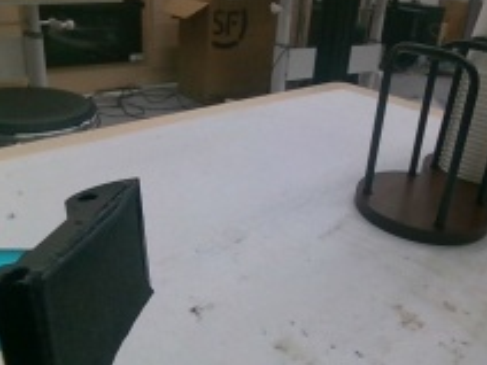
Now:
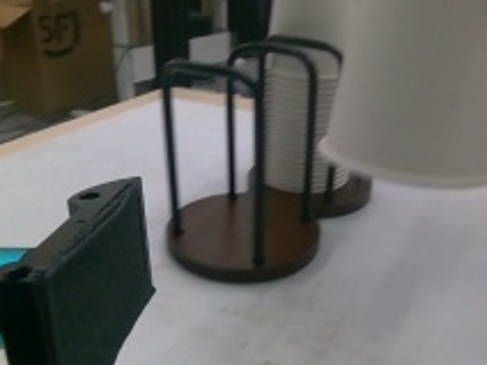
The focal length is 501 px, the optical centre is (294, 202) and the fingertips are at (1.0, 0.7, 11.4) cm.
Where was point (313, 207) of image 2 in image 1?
out of view
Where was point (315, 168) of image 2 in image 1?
out of view
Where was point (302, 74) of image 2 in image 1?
out of view
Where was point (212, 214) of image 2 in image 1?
[395, 184]
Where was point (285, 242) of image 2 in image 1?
[462, 217]
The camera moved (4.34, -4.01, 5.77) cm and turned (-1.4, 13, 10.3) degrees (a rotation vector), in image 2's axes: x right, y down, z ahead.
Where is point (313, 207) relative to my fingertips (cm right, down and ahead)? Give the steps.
Match in image 1: out of view, so can't triangulate
Depth by eye ≈ 38.3 cm
Right of the camera = (x − centre x) × depth / focal length = (313 − 294) × 38.3 / 501 = 1.5 cm
Down from the camera = (y − centre y) × depth / focal length = (207 − 202) × 38.3 / 501 = 0.4 cm
From the fingertips = (right, down, depth) − fingertips = (1.5, 0.4, 38.3) − (1.0, 0.7, 11.4) = (0.5, -0.3, 26.9) cm
Between the fingers? no
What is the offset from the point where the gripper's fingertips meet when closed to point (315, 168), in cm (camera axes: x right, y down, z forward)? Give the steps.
Match in image 1: out of view, so can't triangulate
Depth by eye ≈ 37.7 cm
Right of the camera = (x − centre x) × depth / focal length = (315 − 294) × 37.7 / 501 = 1.6 cm
Down from the camera = (y − centre y) × depth / focal length = (168 − 202) × 37.7 / 501 = -2.6 cm
From the fingertips = (right, down, depth) − fingertips = (1.6, -2.6, 37.7) − (1.0, 0.7, 11.4) = (0.6, -3.3, 26.3) cm
Between the fingers? no
